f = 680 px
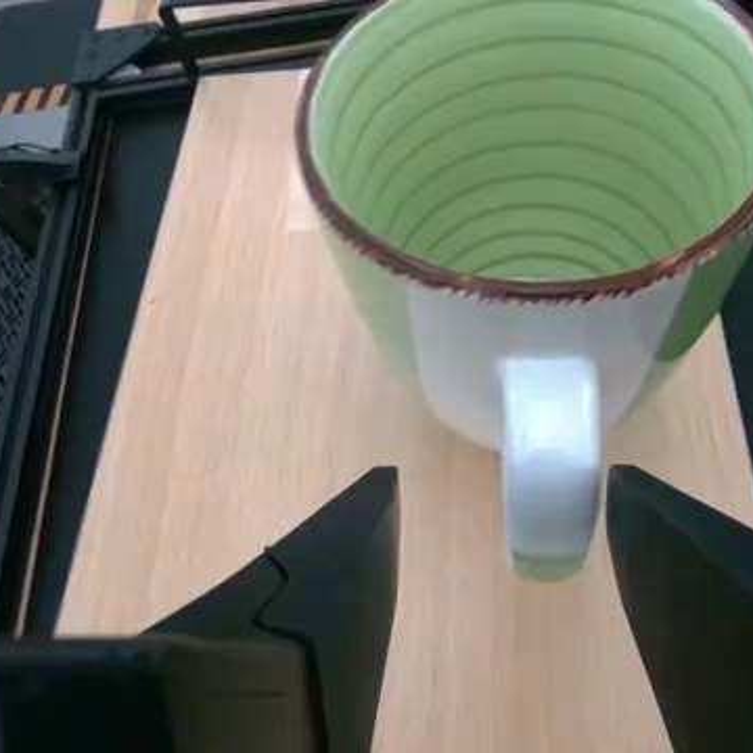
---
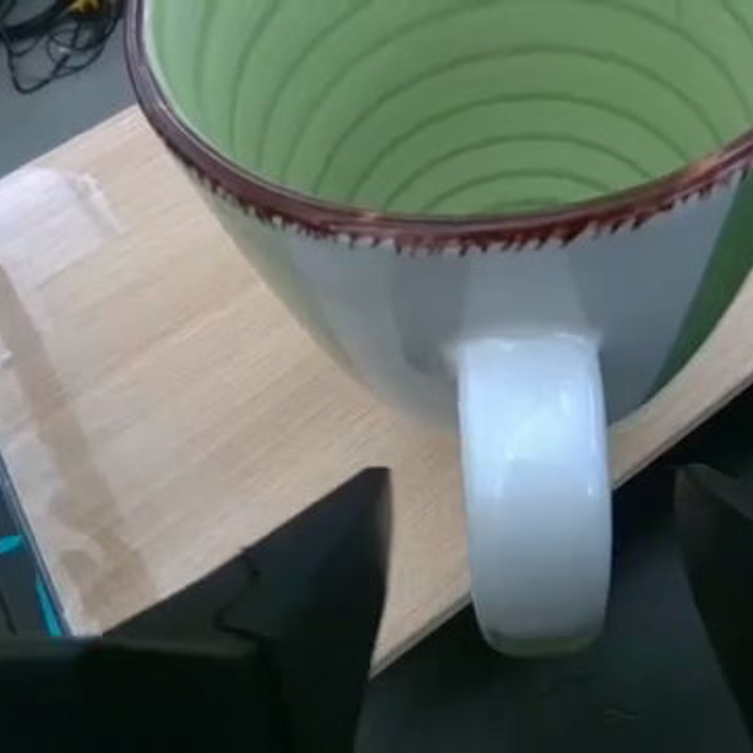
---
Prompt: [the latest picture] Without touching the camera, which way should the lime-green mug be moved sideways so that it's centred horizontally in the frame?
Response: left

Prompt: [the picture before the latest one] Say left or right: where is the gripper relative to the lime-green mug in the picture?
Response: left

